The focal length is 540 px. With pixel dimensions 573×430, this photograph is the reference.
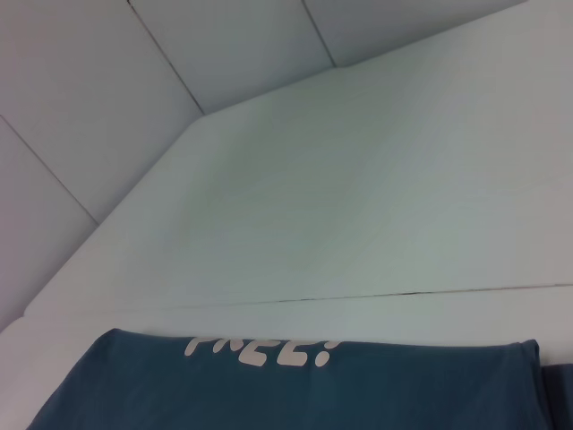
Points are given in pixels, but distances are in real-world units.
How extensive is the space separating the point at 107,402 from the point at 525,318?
40.6cm

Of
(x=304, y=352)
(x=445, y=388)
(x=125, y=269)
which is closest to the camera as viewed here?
(x=445, y=388)

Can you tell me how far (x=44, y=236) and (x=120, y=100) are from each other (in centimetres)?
31.6

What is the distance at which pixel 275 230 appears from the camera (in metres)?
0.664

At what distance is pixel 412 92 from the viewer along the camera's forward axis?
0.767 meters

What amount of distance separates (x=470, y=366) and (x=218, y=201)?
0.531 meters

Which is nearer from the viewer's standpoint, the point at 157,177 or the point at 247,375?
the point at 247,375

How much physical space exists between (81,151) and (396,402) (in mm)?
845

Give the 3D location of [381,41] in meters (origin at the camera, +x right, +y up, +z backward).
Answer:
(0.156, 0.306, -0.948)

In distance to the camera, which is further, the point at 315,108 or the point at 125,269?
the point at 315,108

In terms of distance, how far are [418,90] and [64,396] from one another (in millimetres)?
584

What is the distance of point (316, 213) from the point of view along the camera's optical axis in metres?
0.643

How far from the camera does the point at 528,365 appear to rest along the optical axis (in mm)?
338

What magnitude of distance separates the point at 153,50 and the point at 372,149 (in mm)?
673

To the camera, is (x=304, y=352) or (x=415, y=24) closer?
(x=304, y=352)

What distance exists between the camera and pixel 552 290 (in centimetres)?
38.9

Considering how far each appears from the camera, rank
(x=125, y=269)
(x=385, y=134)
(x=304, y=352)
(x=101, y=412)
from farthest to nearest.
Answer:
(x=125, y=269) → (x=385, y=134) → (x=101, y=412) → (x=304, y=352)

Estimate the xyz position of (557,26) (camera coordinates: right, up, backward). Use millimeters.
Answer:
(338, 244, -698)

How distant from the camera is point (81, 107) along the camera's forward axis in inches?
40.89

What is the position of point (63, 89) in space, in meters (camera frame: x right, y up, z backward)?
(-0.422, 0.237, -1.011)

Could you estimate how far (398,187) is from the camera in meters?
0.594

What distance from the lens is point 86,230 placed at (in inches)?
40.58

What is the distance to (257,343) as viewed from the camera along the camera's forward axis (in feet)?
1.677
